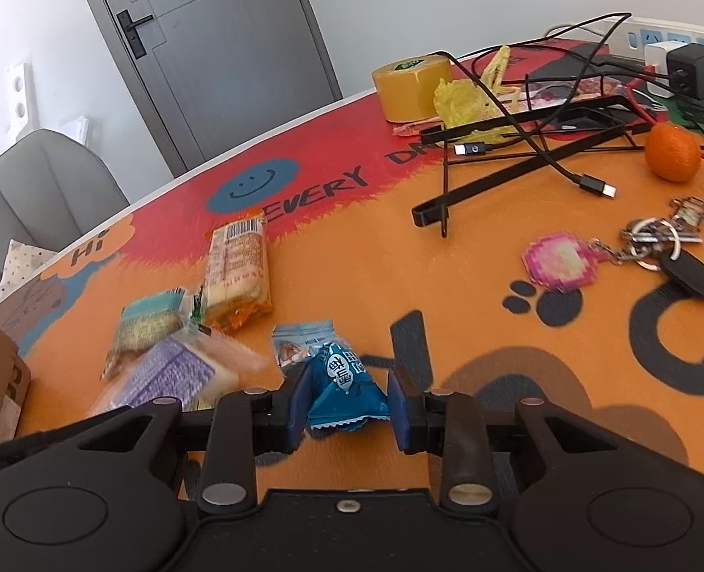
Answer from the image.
- depth from camera for pixel (212, 360)
Give it in centimetres. Roughly is fine. Don't use digits.
- nineteen centimetres
- Quick one: depth of pixel (397, 13) in centimetres? Roughly is fine. Don't use digits.
- one hundred one centimetres
- More than 40 centimetres between the camera and pixel (19, 280)?
- yes
- Tell me the distance between pixel (161, 200) and pixel (437, 42). Give it in centimetres. Roughly is fine. Don't use digits.
- eighty-four centimetres
- Depth estimate for pixel (437, 42), please. Give it in centimetres. Roughly is fine. Don't use digits.
- ninety-three centimetres
